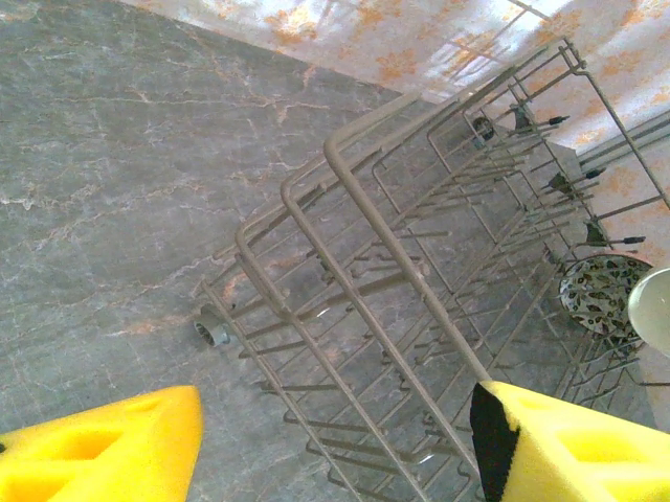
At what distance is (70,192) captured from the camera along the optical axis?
0.320 meters

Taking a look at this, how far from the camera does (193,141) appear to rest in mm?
384

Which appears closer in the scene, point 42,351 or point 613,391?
point 42,351

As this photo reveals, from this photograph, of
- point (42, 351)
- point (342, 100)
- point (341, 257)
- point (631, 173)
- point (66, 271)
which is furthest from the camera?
point (631, 173)

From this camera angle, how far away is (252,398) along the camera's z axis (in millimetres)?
341

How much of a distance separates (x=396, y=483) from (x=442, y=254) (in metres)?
0.256

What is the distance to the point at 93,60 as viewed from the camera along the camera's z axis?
1.182 feet

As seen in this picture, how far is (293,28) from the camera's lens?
443 millimetres

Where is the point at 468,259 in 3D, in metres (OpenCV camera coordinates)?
(0.176, 0.010, 0.523)

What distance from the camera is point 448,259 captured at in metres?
0.504

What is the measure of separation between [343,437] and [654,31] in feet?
1.959

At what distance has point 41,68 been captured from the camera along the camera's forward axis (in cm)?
33.7

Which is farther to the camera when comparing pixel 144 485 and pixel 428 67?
pixel 428 67

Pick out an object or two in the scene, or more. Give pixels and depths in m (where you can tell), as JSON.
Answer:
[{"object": "green-patterned bowl", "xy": [602, 295], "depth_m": 0.530}, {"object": "dish rack", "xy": [398, 272]}, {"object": "small wheel", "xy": [213, 333], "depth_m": 0.308}]

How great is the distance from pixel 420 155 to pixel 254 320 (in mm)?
315

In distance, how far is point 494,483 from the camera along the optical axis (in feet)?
0.266

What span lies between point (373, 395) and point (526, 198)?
1.349 ft

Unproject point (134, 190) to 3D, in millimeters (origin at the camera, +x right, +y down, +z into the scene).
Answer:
(-164, -51, 344)
